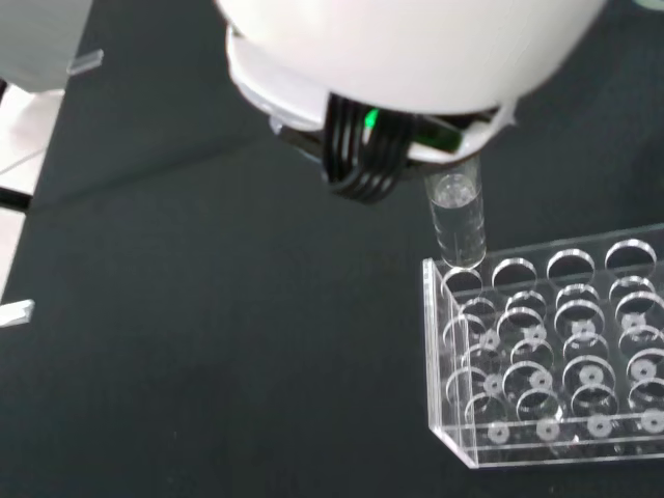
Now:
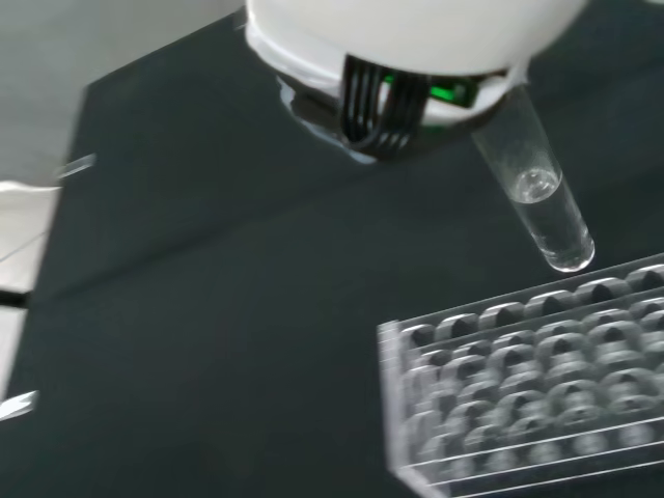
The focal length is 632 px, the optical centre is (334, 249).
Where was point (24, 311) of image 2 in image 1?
[24, 216]
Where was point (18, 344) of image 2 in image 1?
[14, 250]
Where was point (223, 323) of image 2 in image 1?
[234, 247]
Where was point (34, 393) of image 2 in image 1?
[30, 303]
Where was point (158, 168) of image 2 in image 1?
[175, 71]
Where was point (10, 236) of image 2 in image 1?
[26, 140]
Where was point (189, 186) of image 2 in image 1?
[207, 93]
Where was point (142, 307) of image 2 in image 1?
[148, 222]
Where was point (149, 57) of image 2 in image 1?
out of view
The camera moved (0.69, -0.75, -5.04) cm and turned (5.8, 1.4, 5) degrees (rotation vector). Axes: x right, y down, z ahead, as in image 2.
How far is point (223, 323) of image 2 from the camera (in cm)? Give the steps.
Match in image 1: (234, 247)
Lens distortion: small
Without the rotation = (234, 247) rotated by (-5.8, -1.4, -5) degrees = (221, 321)
Parallax in x = 221 - 223 = -2 px, too small to triangulate
Depth ≈ 49.9 cm
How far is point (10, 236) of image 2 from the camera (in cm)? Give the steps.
Match in image 1: (26, 140)
Lens distortion: small
Without the rotation = (26, 140) rotated by (-5.8, -1.4, -5) degrees = (4, 232)
Parallax in x = 4 - 10 = -6 px, too small to triangulate
Depth ≈ 209.9 cm
